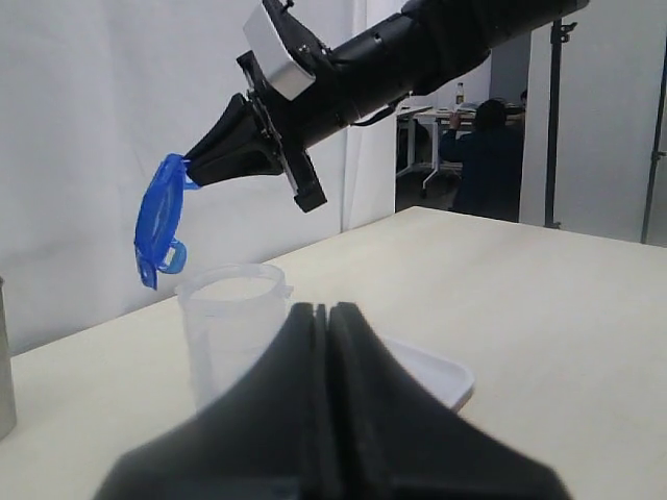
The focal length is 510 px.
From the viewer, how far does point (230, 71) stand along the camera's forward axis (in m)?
0.670
